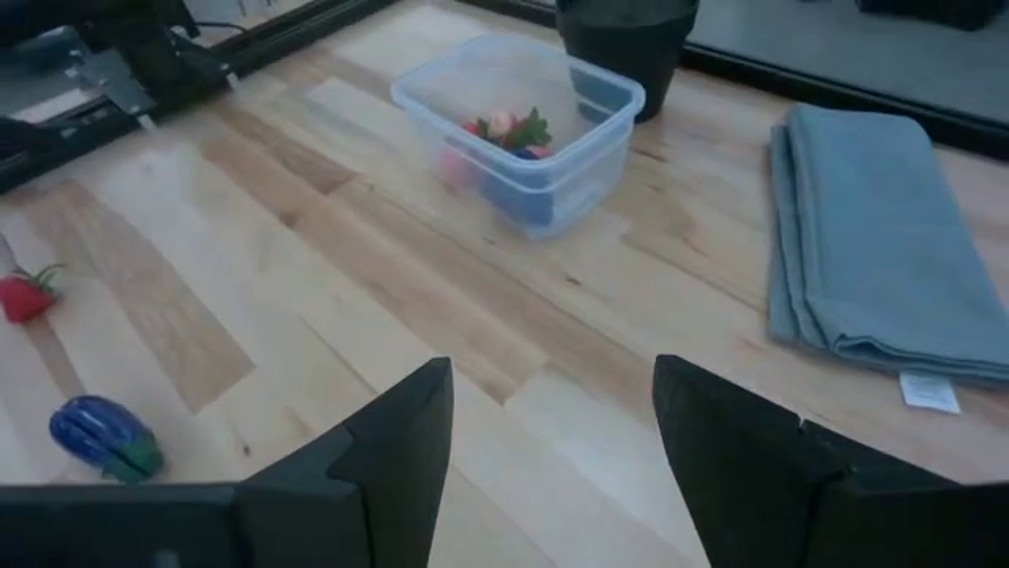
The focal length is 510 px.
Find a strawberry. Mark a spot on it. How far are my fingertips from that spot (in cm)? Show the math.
Where the fingertips would meet: at (556, 375), depth ≈ 10.9 cm
Strawberry: at (29, 297), depth ≈ 38.5 cm
Ahead = object depth - fingertip depth = 38.5 - 10.9 = 27.6 cm
Right of the fingertips ≈ -37.2 cm
Down from the fingertips ≈ -1.2 cm
Distance = sqrt(ahead^2 + right^2 + down^2) = sqrt(27.6^2 + (-37.2)^2 + (-1.2)^2) = 46.3 cm
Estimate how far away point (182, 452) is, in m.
0.31
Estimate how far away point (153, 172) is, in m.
0.51
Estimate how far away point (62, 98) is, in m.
0.63
